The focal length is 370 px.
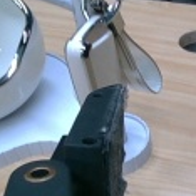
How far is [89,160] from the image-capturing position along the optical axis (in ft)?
0.249

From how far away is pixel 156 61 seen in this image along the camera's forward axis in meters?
0.400

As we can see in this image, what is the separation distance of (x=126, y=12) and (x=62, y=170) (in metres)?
0.447

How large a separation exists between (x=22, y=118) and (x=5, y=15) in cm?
9.7

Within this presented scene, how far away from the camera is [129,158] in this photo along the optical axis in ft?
0.926

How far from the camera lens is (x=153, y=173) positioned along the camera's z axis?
284 millimetres

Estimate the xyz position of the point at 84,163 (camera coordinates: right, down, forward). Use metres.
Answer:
(-0.002, 0.013, 0.076)

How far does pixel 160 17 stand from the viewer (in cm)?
47.3

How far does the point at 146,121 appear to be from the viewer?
0.329 m

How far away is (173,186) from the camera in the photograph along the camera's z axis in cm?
27.0

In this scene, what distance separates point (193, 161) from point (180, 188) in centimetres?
2.8

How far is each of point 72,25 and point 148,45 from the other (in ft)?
0.391

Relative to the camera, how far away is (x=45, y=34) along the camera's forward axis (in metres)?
0.488

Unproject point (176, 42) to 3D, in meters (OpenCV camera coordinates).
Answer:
(0.093, -0.065, 0.420)

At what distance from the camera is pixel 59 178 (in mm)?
71

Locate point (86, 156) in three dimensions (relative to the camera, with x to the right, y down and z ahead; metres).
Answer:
(-0.002, 0.012, 0.076)
